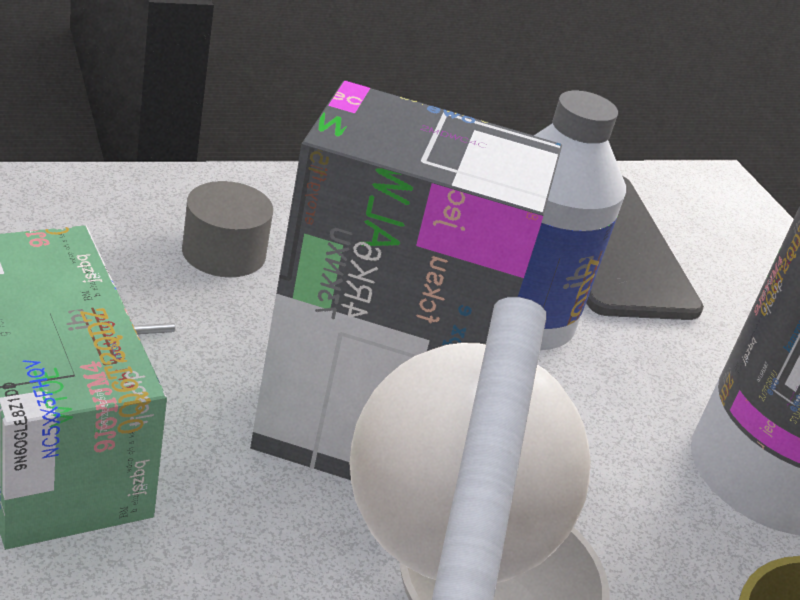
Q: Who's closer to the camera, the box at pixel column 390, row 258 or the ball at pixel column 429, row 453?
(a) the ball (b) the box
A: a
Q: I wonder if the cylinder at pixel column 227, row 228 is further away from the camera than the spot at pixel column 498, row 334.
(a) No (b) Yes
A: b
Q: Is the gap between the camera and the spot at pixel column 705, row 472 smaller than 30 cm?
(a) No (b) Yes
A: a
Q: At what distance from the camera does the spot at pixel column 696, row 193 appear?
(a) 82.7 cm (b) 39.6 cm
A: a
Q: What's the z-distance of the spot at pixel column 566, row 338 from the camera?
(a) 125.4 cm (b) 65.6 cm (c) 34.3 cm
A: b
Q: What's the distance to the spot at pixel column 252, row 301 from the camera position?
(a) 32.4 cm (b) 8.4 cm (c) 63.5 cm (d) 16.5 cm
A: c
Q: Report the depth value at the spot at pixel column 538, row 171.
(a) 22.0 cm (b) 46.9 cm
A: b
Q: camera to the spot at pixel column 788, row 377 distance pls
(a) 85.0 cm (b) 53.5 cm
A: b
